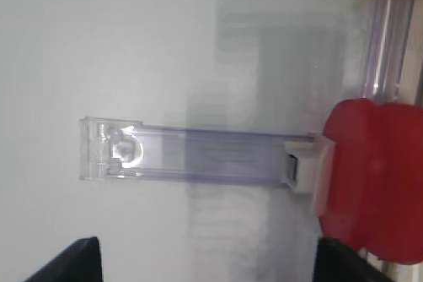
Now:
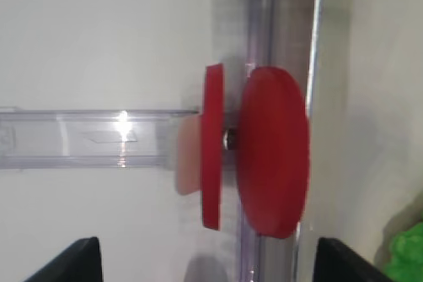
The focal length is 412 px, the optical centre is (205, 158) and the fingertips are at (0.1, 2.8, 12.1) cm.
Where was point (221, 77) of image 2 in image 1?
[371, 111]
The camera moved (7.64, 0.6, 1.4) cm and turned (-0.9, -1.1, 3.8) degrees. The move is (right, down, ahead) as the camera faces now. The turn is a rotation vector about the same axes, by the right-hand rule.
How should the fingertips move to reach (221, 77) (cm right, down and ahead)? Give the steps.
Match in image 1: (371, 111)
Lens distortion: small
Without the rotation = (371, 111) rotated by (0.9, 1.1, -3.8) degrees = (377, 93)
Parallax in x = 377 − 221 = 156 px
Pixels from centre = 377 − 205 = 172 px
Depth = (focal length × move right − pixels from centre × move ahead) / parallax = (412 × 7.64 − 172 × 1.4) / 156 = (3147.68 − 240.8) / 156 = 2906.88 / 156 = 18.6 cm
Right of the camera = (x − centre x) × depth / focal length = (221 − 205) × 18.6 / 412 = 0.7 cm
Down from the camera = (y − centre y) × depth / focal length = (77 − 158) × 18.6 / 412 = -3.7 cm
Offset = (right, down, depth) − fingertips = (0.7, -3.7, 18.6) − (0.1, 2.8, 12.1) = (0.6, -6.5, 6.5) cm
Would closing now pinch that exact spot? no
